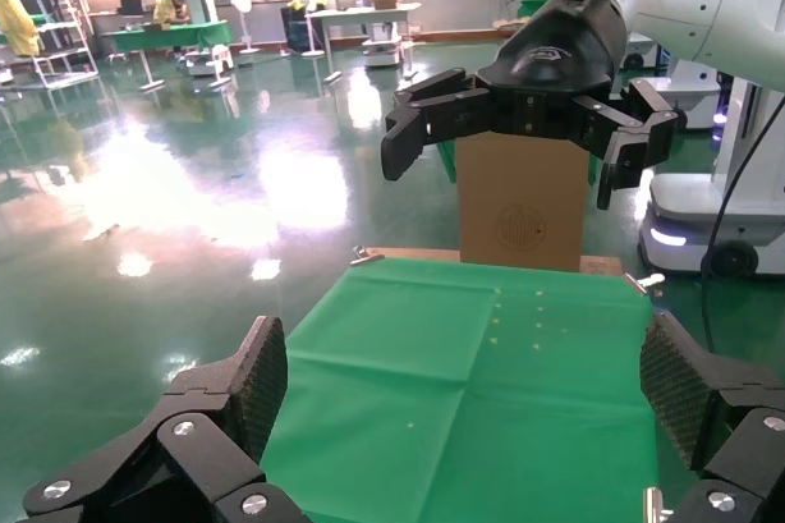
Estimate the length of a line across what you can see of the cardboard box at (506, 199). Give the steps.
True size ≈ 37.4 cm
Edge pixels: (458, 195), (584, 206)
Size in the image = √((584 − 458)² + (206 − 195)²) = 126 px
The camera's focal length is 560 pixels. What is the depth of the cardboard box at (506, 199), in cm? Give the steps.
Depth = focal length × true size / size in the image = 560 × 37.4 / 126 = 166.2 cm
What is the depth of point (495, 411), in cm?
75.1
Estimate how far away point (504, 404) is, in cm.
76.3
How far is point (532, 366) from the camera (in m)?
0.82
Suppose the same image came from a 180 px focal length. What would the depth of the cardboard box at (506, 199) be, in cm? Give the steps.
Depth = focal length × true size / size in the image = 180 × 37.4 / 126 = 53.4 cm
